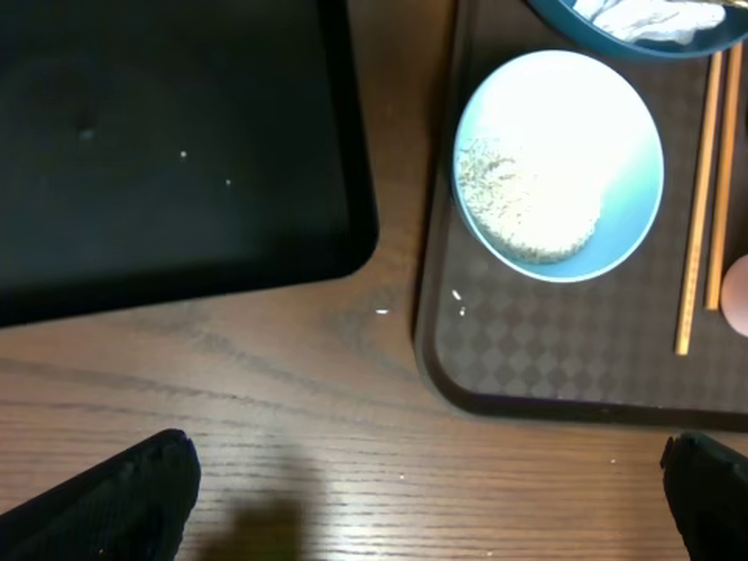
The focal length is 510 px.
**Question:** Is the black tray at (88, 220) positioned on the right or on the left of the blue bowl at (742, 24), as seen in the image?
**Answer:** Left

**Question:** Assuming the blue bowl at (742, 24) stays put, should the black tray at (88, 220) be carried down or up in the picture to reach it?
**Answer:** Up

